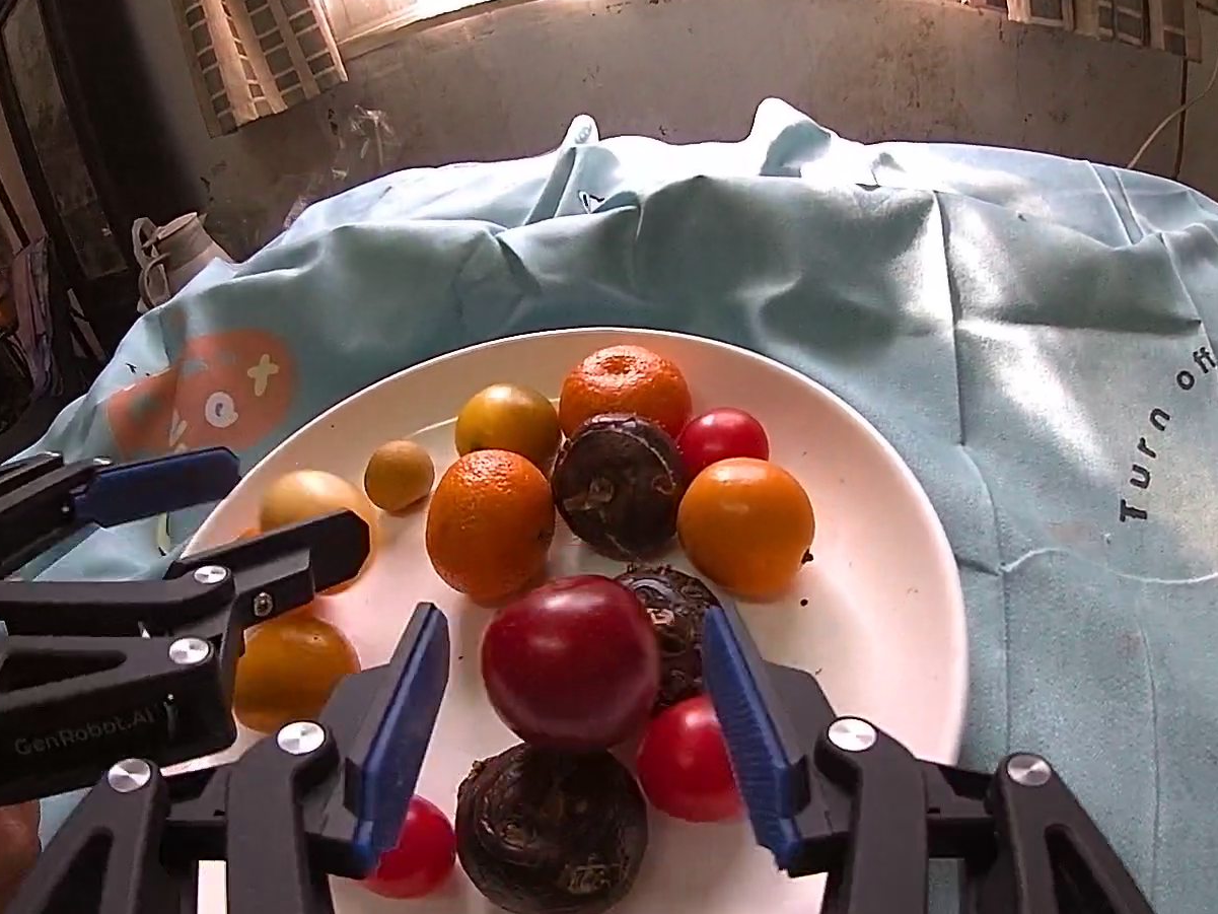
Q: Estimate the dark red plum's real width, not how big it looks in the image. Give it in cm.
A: roughly 3.7 centimetres
